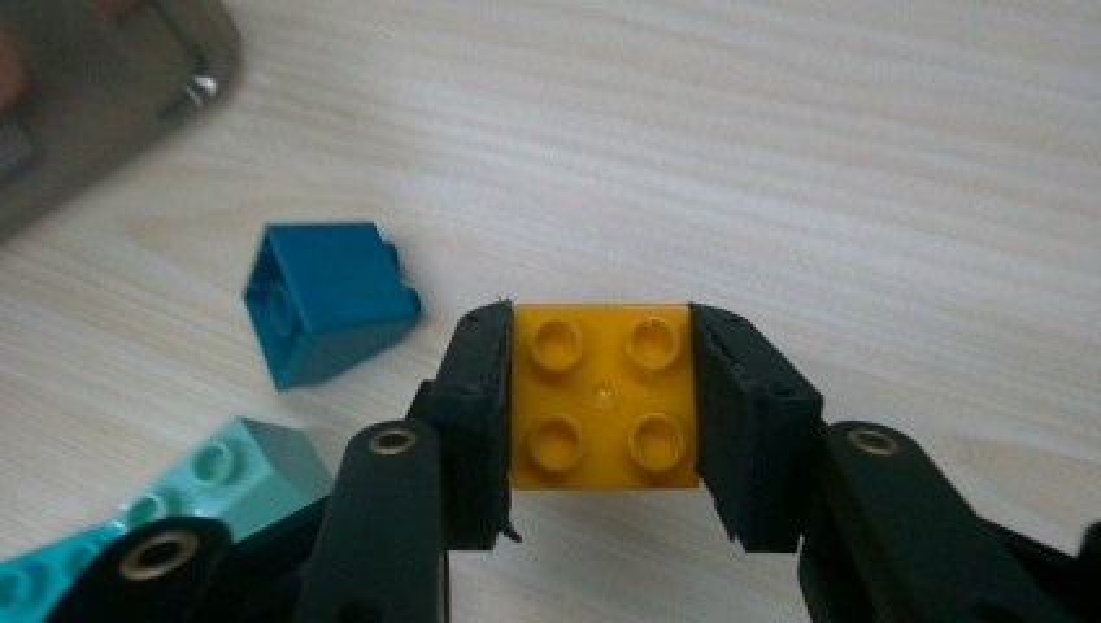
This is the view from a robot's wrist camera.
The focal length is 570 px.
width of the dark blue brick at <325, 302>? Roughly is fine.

4 cm

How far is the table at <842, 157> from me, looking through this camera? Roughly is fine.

17 cm

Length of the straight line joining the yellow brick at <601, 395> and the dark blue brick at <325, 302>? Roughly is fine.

7 cm

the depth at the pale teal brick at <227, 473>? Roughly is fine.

12 cm

